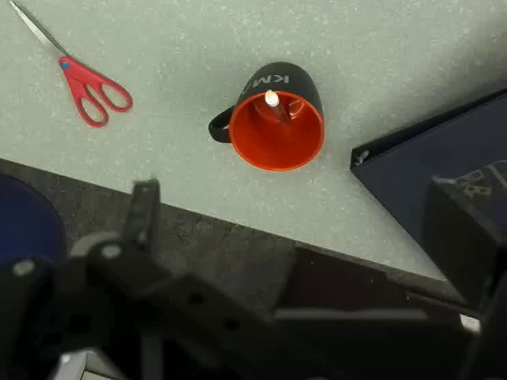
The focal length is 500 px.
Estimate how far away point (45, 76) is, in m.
0.60
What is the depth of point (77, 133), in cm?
63.3
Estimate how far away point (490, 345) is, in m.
0.08
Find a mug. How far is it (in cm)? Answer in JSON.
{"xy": [274, 134], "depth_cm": 53.4}
